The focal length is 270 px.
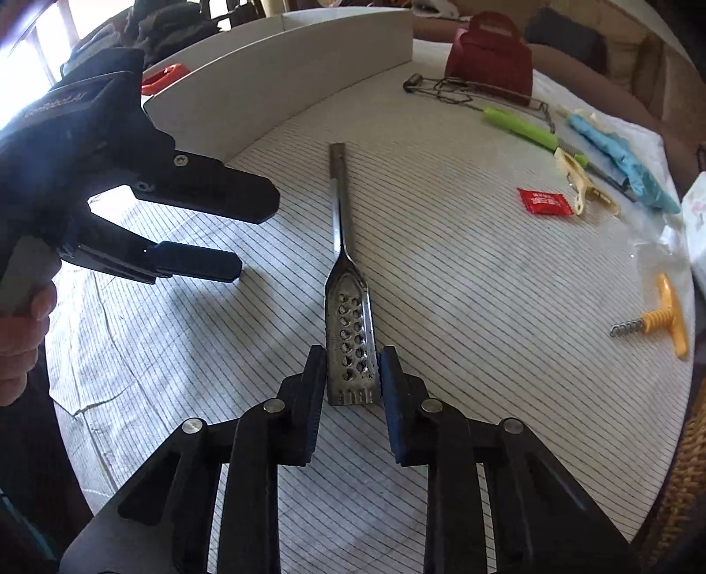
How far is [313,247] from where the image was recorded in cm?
16.7

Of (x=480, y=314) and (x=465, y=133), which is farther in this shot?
(x=465, y=133)

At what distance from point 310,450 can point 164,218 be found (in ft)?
0.767

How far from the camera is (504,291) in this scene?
14.0cm

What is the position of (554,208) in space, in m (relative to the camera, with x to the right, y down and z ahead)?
(0.157, -0.059, 0.161)

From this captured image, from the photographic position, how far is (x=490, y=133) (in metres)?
0.216

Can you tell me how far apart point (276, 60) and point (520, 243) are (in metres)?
0.265

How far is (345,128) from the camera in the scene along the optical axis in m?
0.232

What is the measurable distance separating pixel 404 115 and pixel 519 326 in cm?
22.7

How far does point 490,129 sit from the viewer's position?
0.723 feet

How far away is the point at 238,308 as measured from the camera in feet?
0.496

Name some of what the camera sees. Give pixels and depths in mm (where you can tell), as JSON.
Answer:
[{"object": "folded light blue cloth", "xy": [618, 159]}, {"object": "cream plastic peeler", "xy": [583, 181]}, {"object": "long grey metal spatula", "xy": [342, 247], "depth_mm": 154}, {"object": "small red foil packet", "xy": [545, 201], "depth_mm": 163}, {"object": "yellow T-handled corkscrew", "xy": [662, 322]}, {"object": "low white cardboard box wall", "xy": [283, 62], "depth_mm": 197}]

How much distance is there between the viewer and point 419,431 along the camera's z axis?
7.2cm

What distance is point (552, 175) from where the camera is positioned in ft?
0.601

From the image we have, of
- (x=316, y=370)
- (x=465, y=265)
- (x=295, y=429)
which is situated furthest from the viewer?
(x=465, y=265)

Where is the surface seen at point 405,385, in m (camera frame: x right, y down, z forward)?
(0.019, 0.036, 0.090)

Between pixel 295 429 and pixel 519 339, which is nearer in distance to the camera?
pixel 295 429

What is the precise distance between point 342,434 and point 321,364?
40mm
